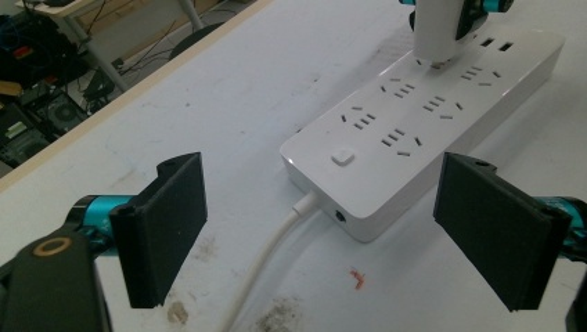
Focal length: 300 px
What's the distance to the charger @ 435,31 from the camera position? (Unit: centimetres) Round it.
20 cm

Give me the range from the camera to the spot at 445,187. (Unit: centimetres) Round it.
10 cm

Need depth of the spot at 308,216 from the camera. (Unit: centimetres) Round it.
21 cm

What is the distance between the camera and the spot at 532,72? (Unit: centimetres) Round it.
21 cm

Which is closest to the camera between the spot at 306,215 and the spot at 17,116?
The spot at 306,215

Can you tell how far the spot at 258,231 is from the camera? (Unit: centimetres) Round it.
21 cm

Could you estimate how far the spot at 576,165 is from the camera? (Unit: centimetres) Round it.
19 cm

